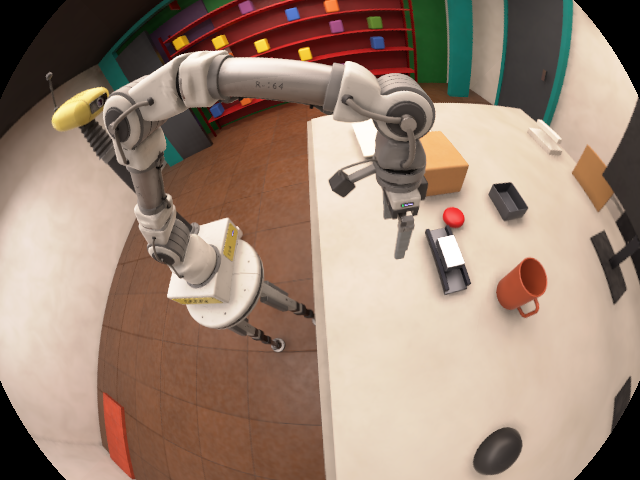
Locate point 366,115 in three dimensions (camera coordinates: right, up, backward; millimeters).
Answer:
(41, 109, -159)

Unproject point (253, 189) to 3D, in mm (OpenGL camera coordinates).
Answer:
(-715, 543, -2144)

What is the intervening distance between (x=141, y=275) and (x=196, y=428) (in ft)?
6.28

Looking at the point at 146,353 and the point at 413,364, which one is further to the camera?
the point at 146,353

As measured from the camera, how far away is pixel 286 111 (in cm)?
315.5

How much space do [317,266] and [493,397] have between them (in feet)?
2.12

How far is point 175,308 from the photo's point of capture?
62.39 inches

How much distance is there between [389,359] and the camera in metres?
0.44

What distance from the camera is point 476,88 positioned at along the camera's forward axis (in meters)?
2.45

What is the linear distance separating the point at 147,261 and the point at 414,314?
9.526 feet

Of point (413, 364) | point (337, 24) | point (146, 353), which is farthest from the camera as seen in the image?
point (337, 24)

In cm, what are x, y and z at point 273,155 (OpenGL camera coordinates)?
(-57.4, 104.3, -241.7)

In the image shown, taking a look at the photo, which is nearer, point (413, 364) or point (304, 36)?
point (413, 364)

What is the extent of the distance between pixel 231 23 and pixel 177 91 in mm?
3790

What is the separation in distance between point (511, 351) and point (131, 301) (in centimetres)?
321.5

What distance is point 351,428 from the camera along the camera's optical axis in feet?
1.18

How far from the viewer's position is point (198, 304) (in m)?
0.60

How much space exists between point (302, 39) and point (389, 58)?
1.54m

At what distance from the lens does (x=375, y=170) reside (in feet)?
0.80

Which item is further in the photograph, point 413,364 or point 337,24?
point 337,24

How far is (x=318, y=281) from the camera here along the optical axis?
1.980 feet

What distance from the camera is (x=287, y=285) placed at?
1471mm

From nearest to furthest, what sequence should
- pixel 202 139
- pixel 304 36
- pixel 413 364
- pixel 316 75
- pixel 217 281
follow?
pixel 316 75
pixel 413 364
pixel 217 281
pixel 304 36
pixel 202 139
